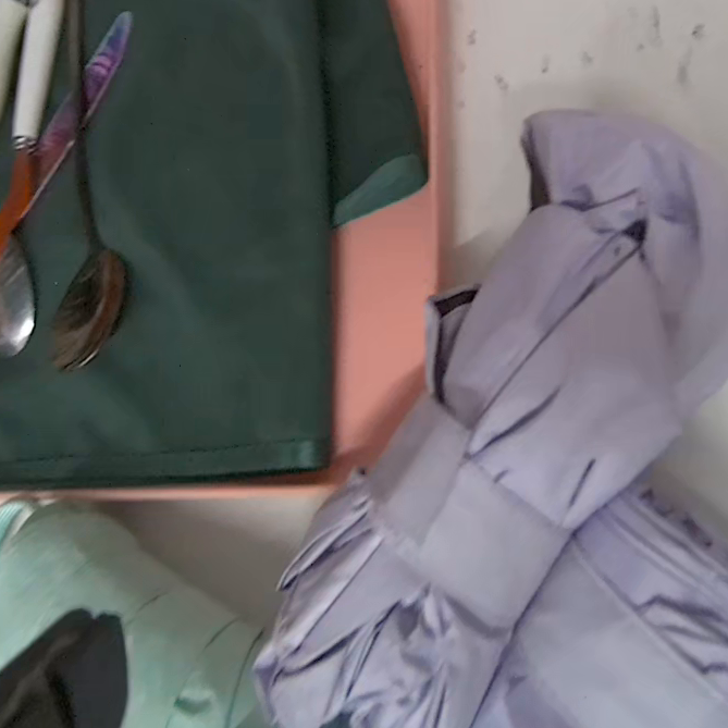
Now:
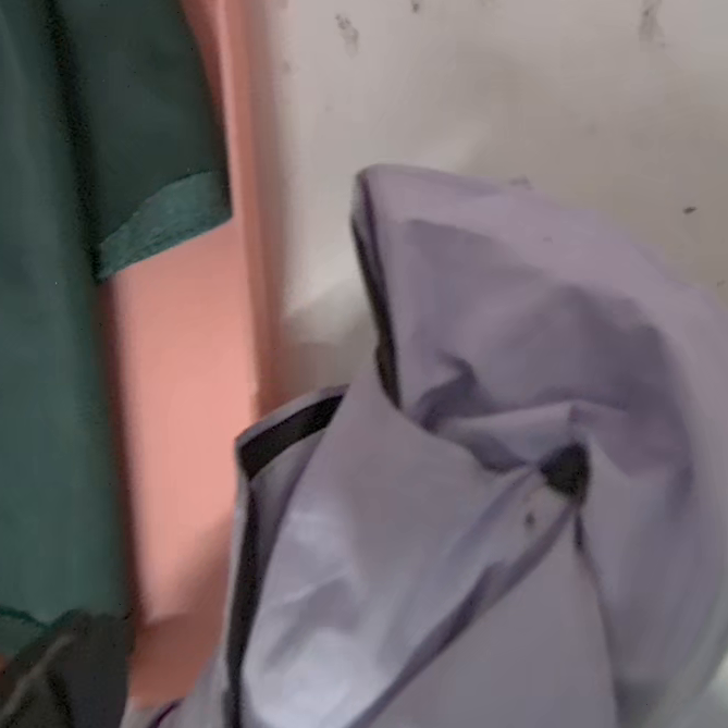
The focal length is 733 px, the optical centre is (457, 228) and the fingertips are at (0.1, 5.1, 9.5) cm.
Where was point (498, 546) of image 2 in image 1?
[601, 265]
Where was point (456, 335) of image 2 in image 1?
[584, 176]
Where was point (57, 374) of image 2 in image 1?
[298, 285]
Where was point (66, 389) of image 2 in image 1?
[304, 293]
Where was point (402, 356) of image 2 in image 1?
[552, 188]
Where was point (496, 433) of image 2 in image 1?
[601, 214]
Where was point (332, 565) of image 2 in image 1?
[513, 289]
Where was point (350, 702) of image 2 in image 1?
[518, 354]
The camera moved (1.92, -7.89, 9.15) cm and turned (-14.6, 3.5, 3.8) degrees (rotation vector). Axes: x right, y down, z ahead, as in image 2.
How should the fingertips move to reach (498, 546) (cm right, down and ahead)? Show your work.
Match in image 1: (601, 265)
Lens distortion: small
Without the rotation = (601, 265) rotated by (14.6, -3.5, -3.8) degrees = (553, 68)
Parallax in y = 68 - 546 = -478 px
Pixels from centre = 68 - 228 = -160 px
Depth = (focal length × move down - pixels from centre × move ahead) / parallax = (733 × (-7.89) - (-160) × 9.15) / (-478) = (-5783.37 - (-1464)) / (-478) = -4319.37 / (-478) = 9.0 cm
Right of the camera ≈ 0.5 cm
Down from the camera ≈ 3.7 cm
From the fingertips = (right, down, depth) - fingertips = (0.5, 3.7, 9.0) - (0.1, 5.1, 9.5) = (0.4, -1.4, -0.5) cm
If I closed now, would that point be between the fingertips? maybe
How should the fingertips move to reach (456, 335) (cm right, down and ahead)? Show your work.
Match in image 1: (584, 176)
Lens distortion: small
Without the rotation = (584, 176) rotated by (14.6, -3.5, -3.8) degrees = (533, -25)
Parallax in y = -25 - 335 = -360 px
Pixels from centre = -25 - 228 = -253 px
Depth = (focal length × move down - pixels from centre × move ahead) / parallax = (733 × (-7.89) - (-253) × 9.15) / (-360) = (-5783.37 - (-2314.95)) / (-360) = -3468.42 / (-360) = 9.6 cm
Right of the camera = (x - centre x) × depth / focal length = (456 - 457) × 9.6 / 733 = 0.0 cm
Down from the camera = (y - centre y) × depth / focal length = (335 - 228) × 9.6 / 733 = 1.4 cm
From the fingertips = (right, down, depth) - fingertips = (0.0, 1.4, 9.6) - (0.1, 5.1, 9.5) = (-0.1, -3.7, 0.1) cm
If I closed now, would that point be between the fingertips? no
